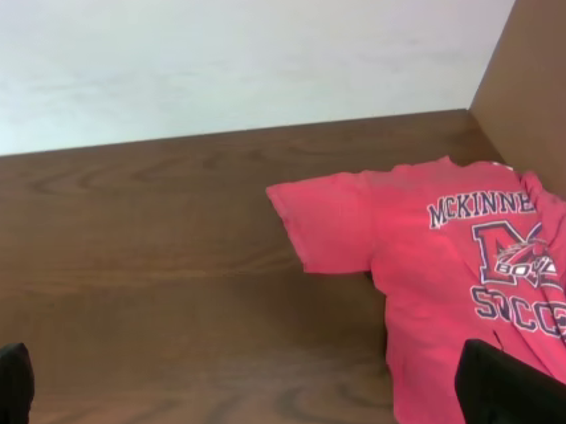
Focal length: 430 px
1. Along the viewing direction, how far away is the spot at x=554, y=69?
Close to 27.7 inches.
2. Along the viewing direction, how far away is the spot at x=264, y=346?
Close to 23.0 inches.
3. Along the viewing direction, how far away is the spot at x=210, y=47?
Close to 29.4 inches.
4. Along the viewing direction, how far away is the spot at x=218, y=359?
Close to 22.4 inches.
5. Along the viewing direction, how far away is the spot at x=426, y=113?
Close to 36.6 inches.
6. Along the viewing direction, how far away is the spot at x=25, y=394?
Close to 3.6 inches.
